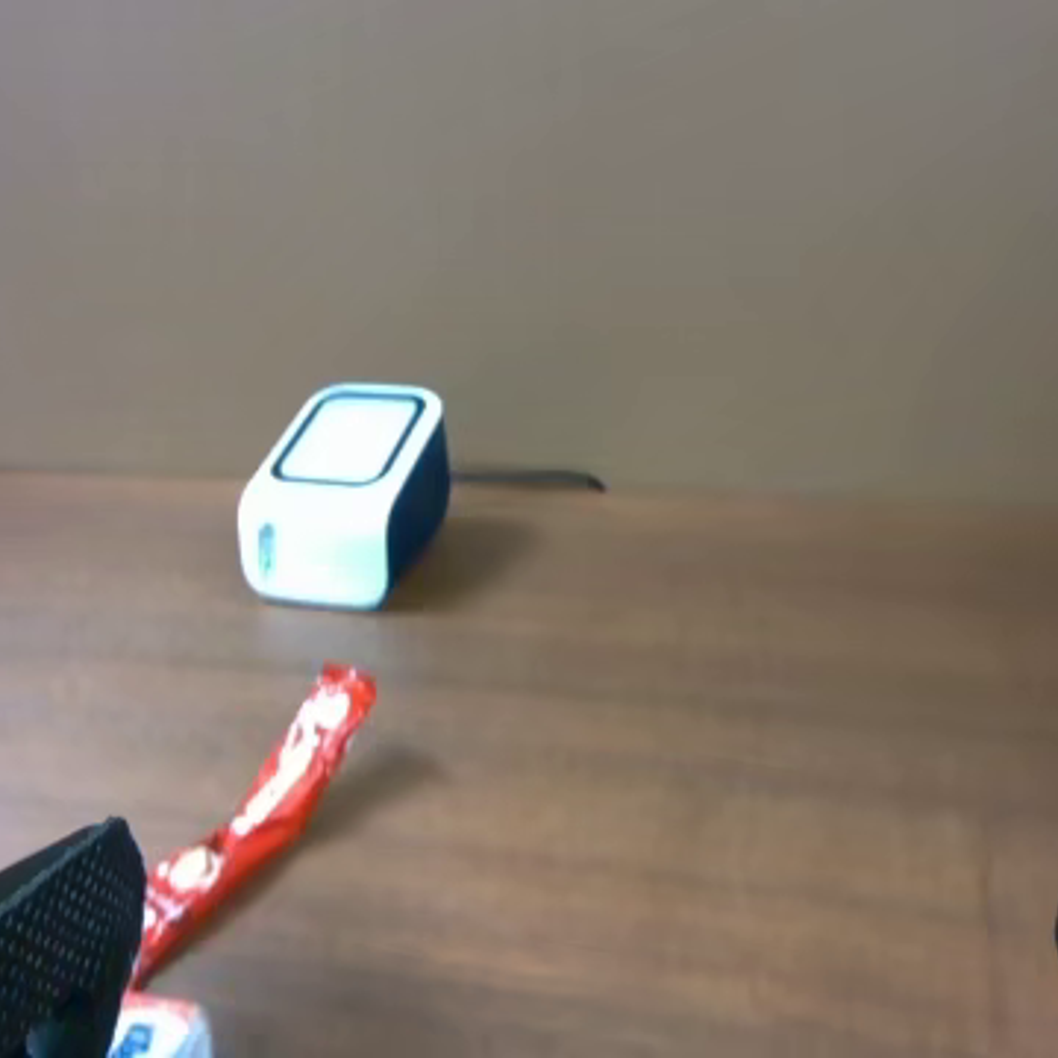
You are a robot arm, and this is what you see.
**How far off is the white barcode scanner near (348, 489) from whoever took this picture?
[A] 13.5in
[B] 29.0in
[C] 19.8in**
[C] 19.8in

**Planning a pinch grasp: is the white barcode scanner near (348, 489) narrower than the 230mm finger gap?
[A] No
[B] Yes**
[B] Yes

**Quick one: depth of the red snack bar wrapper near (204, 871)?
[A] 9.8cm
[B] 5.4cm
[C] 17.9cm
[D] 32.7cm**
[D] 32.7cm

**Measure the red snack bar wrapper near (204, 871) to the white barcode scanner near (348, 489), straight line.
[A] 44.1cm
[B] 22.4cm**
[B] 22.4cm

